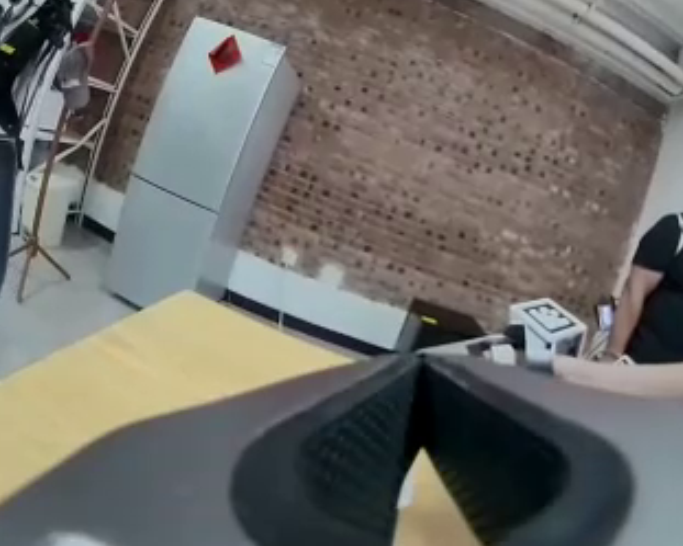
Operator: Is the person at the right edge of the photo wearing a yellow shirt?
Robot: No, the shirt is black.
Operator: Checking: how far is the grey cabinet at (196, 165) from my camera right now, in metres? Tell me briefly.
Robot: About 1.48 m from the camera.
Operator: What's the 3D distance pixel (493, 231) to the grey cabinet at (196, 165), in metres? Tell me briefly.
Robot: approx 1.75 m
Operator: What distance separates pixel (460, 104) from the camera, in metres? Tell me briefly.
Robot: Looks like 1.78 m.
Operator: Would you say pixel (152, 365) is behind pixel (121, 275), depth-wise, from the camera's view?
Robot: No
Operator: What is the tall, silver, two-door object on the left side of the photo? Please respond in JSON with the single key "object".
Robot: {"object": "refrigerator"}
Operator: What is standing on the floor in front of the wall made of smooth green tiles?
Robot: The wall is in fact made of brown brick, and a refrigerator is standing in front of it.
